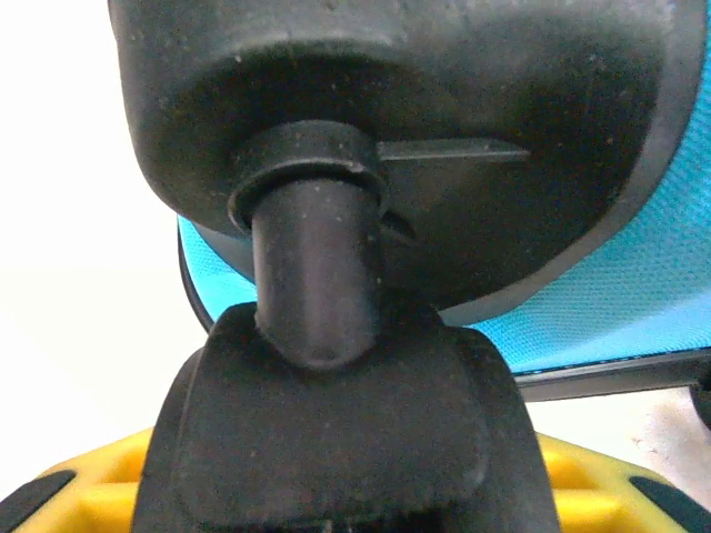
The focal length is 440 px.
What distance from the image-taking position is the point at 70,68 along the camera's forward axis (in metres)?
0.290

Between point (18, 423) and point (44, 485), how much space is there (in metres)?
0.203

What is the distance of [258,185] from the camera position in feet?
0.203

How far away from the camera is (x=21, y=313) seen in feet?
0.772

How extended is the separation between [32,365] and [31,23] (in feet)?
0.777

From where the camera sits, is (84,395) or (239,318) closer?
(239,318)

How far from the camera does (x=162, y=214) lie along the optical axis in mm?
264

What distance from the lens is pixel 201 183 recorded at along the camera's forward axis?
69 mm

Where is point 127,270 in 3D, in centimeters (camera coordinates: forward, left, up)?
(25.0, 12.7, 0.0)

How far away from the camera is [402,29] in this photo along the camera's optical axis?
0.052 m

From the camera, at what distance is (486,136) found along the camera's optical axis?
6.6 cm

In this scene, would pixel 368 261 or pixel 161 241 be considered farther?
pixel 161 241

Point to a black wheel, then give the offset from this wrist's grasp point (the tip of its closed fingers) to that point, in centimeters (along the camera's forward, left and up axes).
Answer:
(333, 434), offset (-4.1, 0.3, 1.5)

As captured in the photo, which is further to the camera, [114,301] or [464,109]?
[114,301]

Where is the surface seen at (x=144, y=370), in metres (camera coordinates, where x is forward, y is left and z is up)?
(0.233, 0.109, -0.054)

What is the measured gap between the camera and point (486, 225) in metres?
0.082

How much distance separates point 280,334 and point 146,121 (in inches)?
1.39

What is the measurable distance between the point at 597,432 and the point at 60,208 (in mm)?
342
